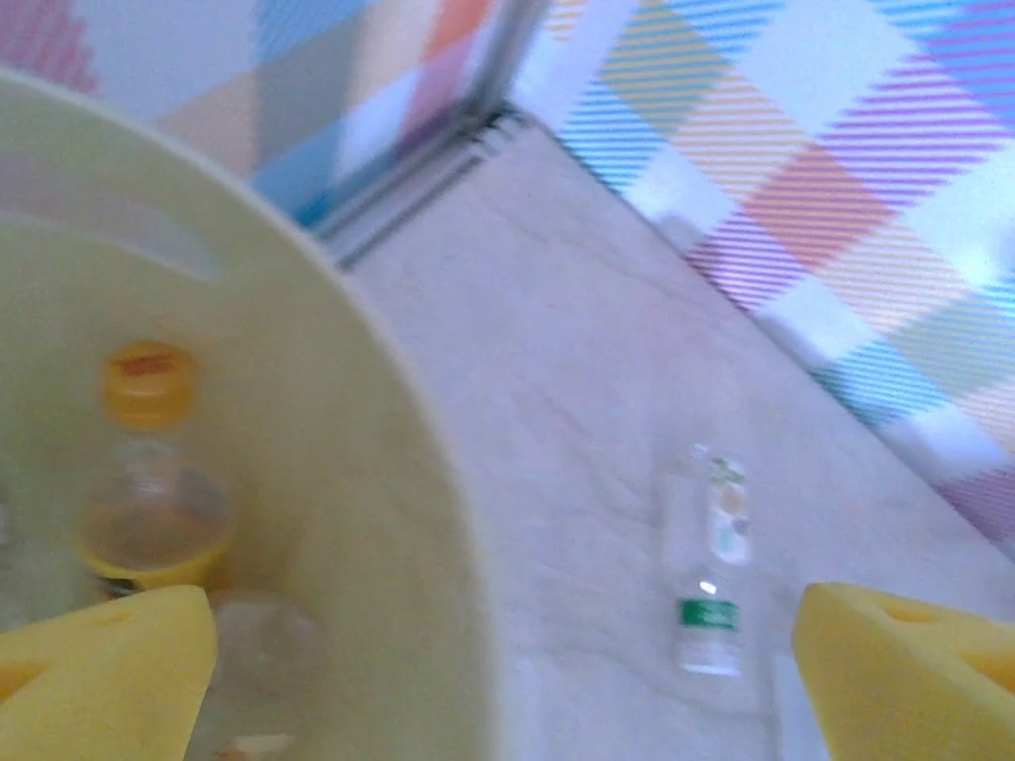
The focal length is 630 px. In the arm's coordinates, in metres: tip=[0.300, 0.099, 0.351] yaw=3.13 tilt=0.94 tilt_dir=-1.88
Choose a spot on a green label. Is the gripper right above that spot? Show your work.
Green label: pixel (714, 614)
Where the gripper would land: (295, 654)
Gap right in the picture ~ 0.275 m
Gap up in the picture ~ 0.023 m
Picture right, in the arm's axes = (cos(yaw), sin(yaw)) = (cos(3.13), sin(3.13)) = (-1.000, 0.012)
Picture up, in the arm's axes = (-sin(yaw), cos(yaw)) = (-0.012, -1.000)
Move = gap right * picture right + gap up * picture up = 0.275 * (-1.000, 0.012) + 0.023 * (-0.012, -1.000) = (-0.275, -0.020) m
Target = tip + move = (0.300, 0.099) + (-0.275, -0.020) = (0.025, 0.079) m
Distance to move = sqrt((-0.275)**2 + (-0.020)**2) = 0.276 m
Lined up (within 0.02 m)? 0.276 >= 0.02, so no
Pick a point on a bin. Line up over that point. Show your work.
Bin: pixel (132, 241)
Where the gripper would land: (295, 654)
Gap right in the picture ~ -0.077 m
Gap up in the picture ~ 0.096 m
Picture right, in the arm's axes = (cos(yaw), sin(yaw)) = (cos(3.13), sin(3.13)) = (-1.000, 0.012)
Picture up, in the arm's axes = (-sin(yaw), cos(yaw)) = (-0.012, -1.000)
Move = gap right * picture right + gap up * picture up = -0.077 * (-1.000, 0.012) + 0.096 * (-0.012, -1.000) = (0.076, -0.097) m
Target = tip + move = (0.300, 0.099) + (0.076, -0.097) = (0.376, 0.002) m
Distance to move = sqrt(0.076**2 + (-0.097)**2) = 0.123 m
Lined up before moving (within 0.02 m)? 0.123 >= 0.02, so no
